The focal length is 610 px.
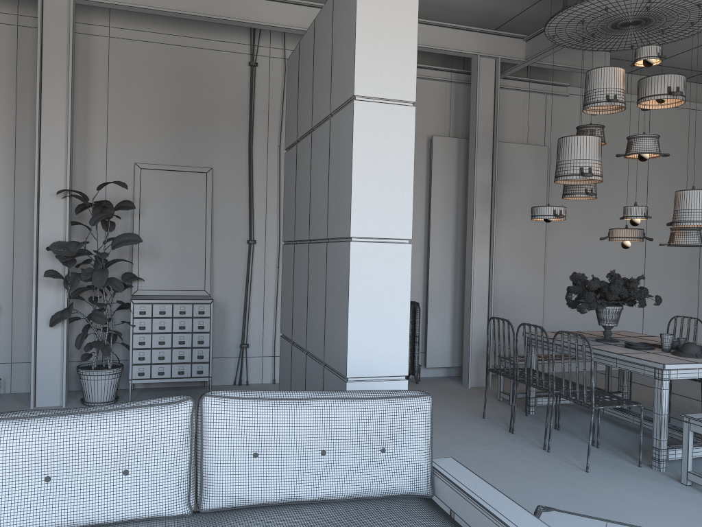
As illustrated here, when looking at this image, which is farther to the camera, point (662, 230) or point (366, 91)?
point (662, 230)

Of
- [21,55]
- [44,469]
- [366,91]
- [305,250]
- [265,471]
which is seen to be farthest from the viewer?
[21,55]

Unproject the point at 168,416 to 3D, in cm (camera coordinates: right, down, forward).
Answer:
(-69, 58, 231)

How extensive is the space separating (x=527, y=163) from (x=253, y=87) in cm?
358

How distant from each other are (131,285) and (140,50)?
8.30 ft

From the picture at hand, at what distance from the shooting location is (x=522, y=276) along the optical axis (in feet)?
25.8

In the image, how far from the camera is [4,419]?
2.17 meters

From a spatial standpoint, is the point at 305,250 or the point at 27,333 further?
the point at 27,333

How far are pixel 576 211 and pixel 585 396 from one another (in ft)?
14.4

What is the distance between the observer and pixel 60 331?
5.80m

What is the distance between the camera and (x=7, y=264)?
623cm

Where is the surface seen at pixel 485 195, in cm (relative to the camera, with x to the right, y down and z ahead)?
(159, -80, 716)

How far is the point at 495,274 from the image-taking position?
305 inches

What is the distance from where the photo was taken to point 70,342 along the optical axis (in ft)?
21.1

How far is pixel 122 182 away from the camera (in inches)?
227

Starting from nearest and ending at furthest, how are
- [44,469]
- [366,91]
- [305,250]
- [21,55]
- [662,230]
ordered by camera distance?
[44,469], [366,91], [305,250], [21,55], [662,230]

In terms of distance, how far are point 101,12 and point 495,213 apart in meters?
4.86

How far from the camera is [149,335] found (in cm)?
602

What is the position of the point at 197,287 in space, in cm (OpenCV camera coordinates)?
(-168, 27, 666)

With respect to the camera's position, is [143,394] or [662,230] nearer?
[143,394]

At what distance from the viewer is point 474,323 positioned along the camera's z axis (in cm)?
715

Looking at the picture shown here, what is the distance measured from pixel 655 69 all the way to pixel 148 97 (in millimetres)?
7076

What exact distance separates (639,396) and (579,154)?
3198 millimetres
